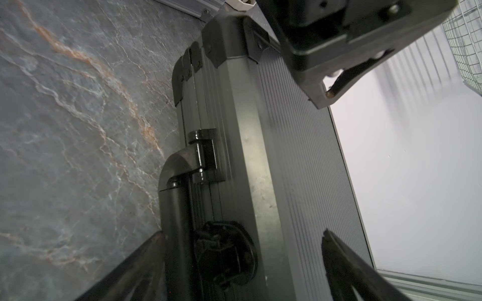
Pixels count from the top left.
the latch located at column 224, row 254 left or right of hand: Left
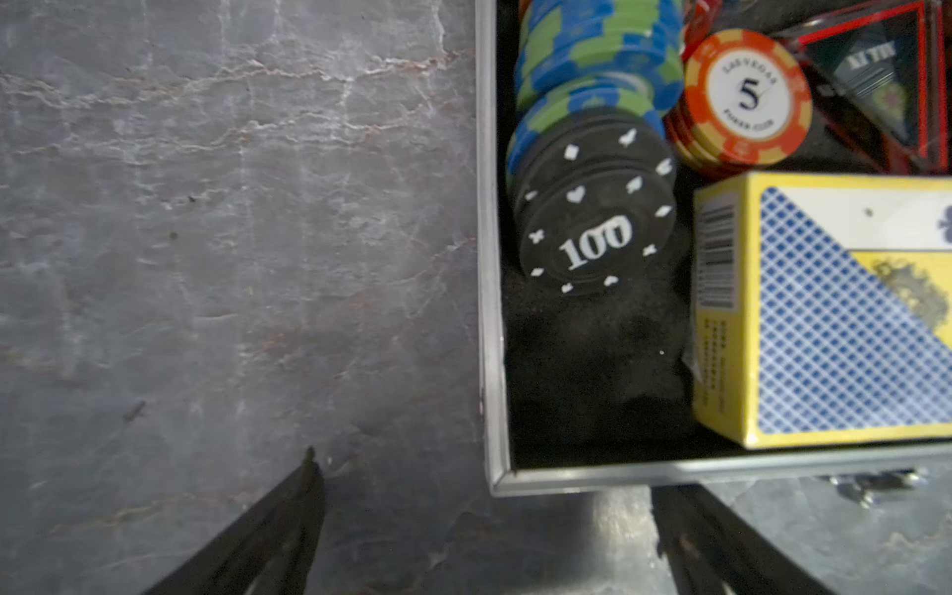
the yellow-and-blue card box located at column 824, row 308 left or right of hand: Right
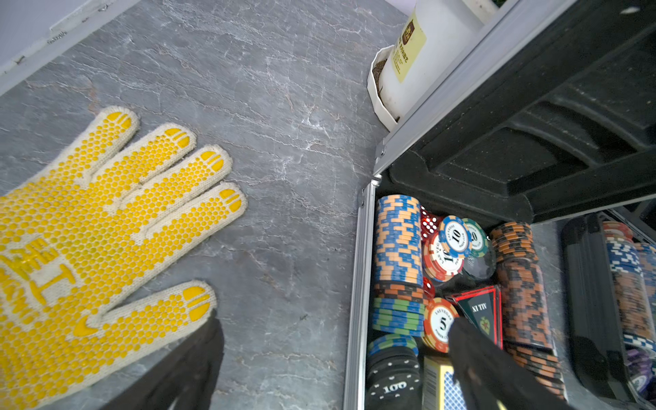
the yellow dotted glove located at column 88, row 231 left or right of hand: Left
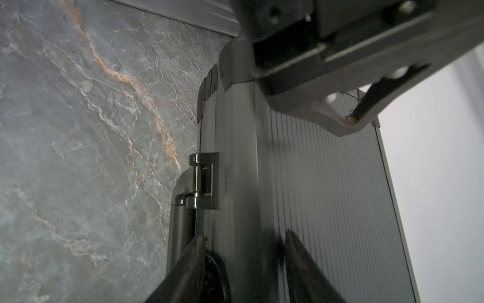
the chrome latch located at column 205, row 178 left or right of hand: Left
